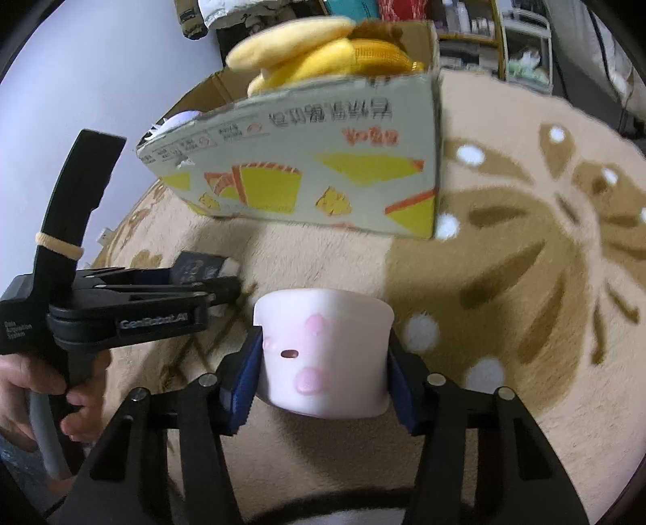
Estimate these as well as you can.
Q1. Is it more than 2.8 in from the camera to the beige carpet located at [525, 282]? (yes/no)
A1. Yes

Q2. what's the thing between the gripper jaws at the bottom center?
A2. white and pink cylindrical object with a face

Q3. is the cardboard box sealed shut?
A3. No, its top is open and there are things sticking out of it.

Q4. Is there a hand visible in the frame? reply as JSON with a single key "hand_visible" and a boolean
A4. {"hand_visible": true}

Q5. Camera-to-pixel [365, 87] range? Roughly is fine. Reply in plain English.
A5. The camera is 3 in from pixel [365, 87].

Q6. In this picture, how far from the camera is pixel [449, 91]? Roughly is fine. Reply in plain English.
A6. 10 in.

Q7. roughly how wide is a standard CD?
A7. A standard CD is about 12 cm in diameter.

